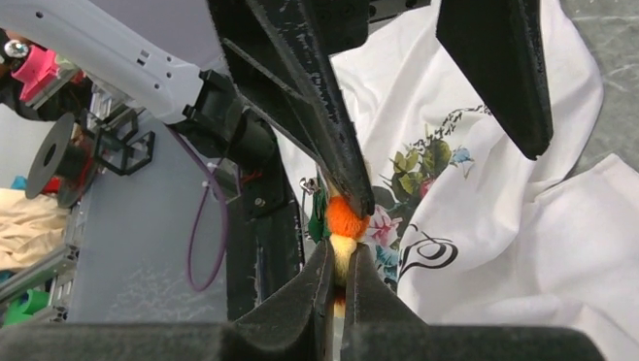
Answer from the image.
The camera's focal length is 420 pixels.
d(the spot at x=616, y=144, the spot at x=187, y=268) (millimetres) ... 544
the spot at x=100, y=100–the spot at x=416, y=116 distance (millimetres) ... 887
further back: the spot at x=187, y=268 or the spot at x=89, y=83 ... spot at x=89, y=83
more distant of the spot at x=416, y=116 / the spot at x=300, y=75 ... spot at x=416, y=116
